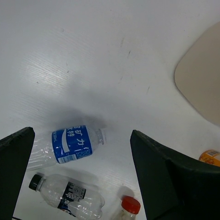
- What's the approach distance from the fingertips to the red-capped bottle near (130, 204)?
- 0.9 cm.
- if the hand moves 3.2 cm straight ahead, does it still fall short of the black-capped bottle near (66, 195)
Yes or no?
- No.
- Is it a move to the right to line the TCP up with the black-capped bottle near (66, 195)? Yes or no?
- No.
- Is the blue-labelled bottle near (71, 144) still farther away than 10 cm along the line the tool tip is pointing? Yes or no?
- No.
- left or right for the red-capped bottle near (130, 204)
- Right.
